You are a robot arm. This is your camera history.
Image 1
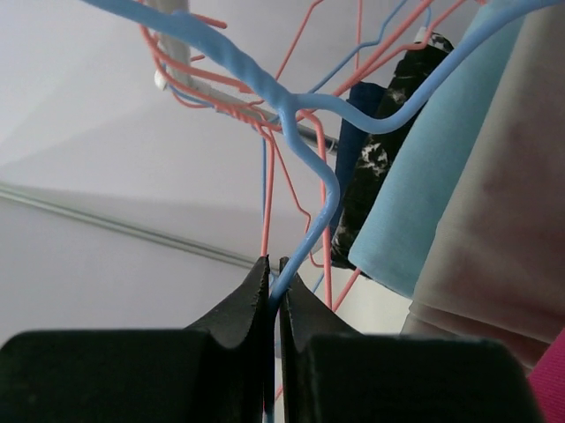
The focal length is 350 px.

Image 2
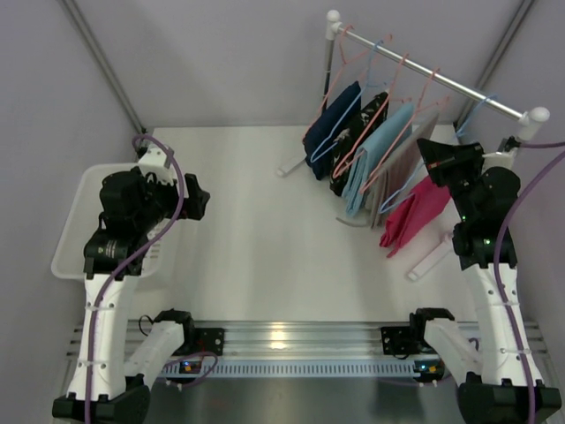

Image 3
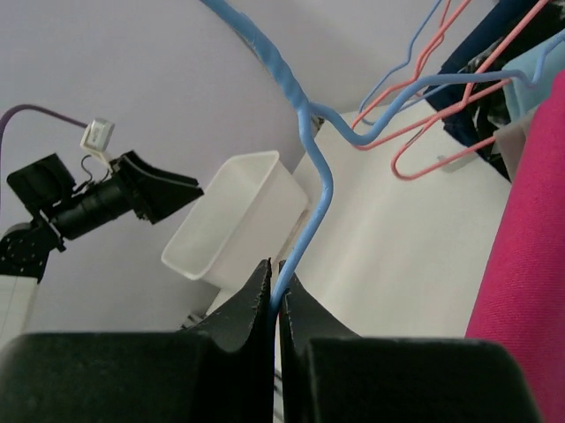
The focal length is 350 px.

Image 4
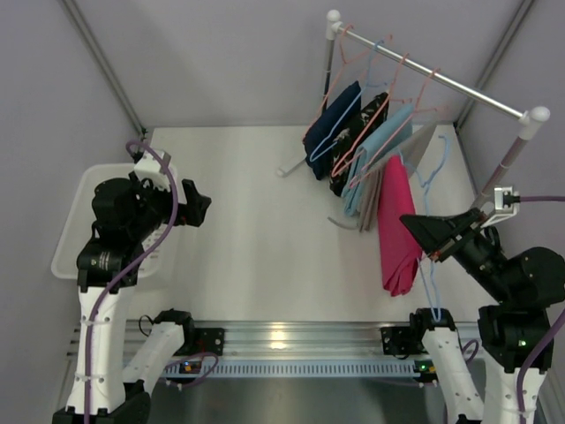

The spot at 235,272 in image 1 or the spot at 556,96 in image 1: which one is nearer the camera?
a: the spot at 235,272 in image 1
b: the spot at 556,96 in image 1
b
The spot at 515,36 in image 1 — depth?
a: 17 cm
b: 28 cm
b
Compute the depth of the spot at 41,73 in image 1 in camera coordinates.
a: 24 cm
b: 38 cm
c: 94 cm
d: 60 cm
d
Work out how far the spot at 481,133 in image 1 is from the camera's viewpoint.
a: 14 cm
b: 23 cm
b
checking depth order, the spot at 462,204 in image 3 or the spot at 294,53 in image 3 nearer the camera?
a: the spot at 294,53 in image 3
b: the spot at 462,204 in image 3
b
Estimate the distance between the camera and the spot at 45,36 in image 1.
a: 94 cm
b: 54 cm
b
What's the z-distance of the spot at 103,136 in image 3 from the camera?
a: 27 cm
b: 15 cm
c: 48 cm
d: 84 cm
c
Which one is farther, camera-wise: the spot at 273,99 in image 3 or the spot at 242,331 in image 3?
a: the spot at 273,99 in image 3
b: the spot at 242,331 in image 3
a
